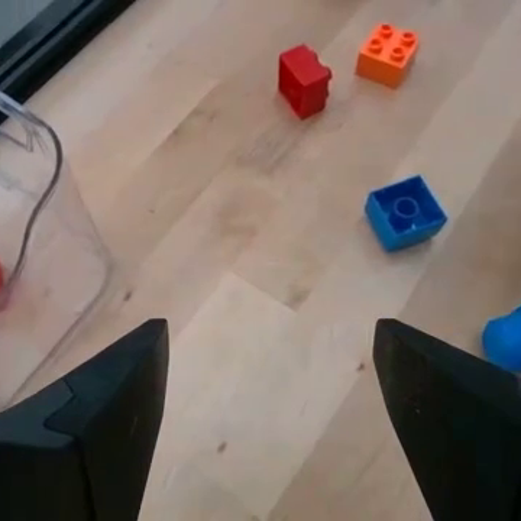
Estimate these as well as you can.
Reading the picture as a north-up map, is the orange block at column 390, row 48 further south than the blue block at column 405, row 216?
=> no
Would the horizontal pixel coordinate of the centre be smaller than that of the orange block at column 390, row 48?
=> yes
